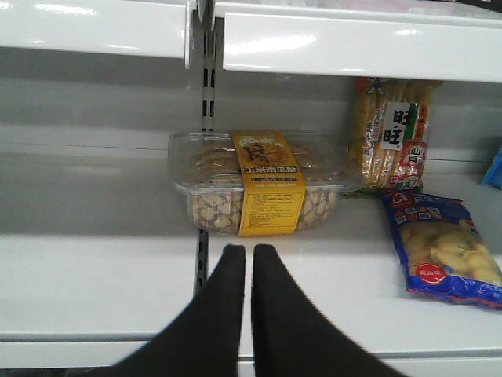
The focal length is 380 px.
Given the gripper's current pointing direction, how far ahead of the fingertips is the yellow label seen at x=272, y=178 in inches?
approx. 12.6 inches
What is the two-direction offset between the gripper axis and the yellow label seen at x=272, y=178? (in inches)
right 1.1 inches / down 3.7 inches
